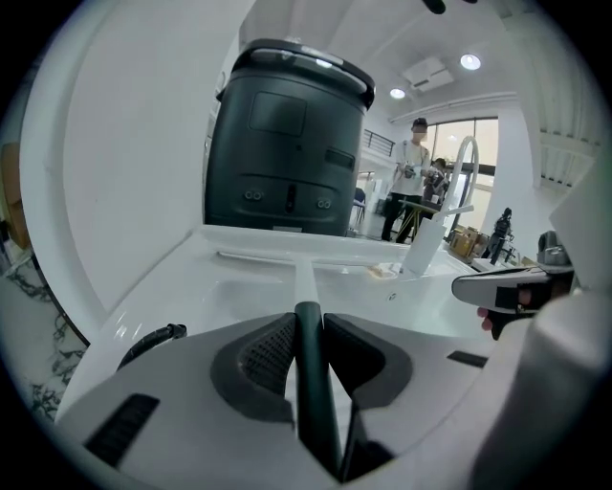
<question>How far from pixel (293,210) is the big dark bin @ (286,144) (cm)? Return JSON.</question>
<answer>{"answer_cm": 19.8}</answer>
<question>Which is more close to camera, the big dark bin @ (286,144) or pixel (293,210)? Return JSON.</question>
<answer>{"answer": "big dark bin @ (286,144)"}</answer>
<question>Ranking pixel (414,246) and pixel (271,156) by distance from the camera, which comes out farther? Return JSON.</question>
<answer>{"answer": "pixel (271,156)"}</answer>
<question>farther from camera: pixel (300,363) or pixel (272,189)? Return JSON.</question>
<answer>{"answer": "pixel (272,189)"}</answer>
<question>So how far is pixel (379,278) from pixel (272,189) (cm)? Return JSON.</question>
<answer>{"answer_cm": 36.7}</answer>
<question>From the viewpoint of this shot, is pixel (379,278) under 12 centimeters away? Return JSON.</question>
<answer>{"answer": false}</answer>
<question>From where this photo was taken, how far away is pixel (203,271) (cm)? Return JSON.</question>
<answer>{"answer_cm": 15.6}</answer>
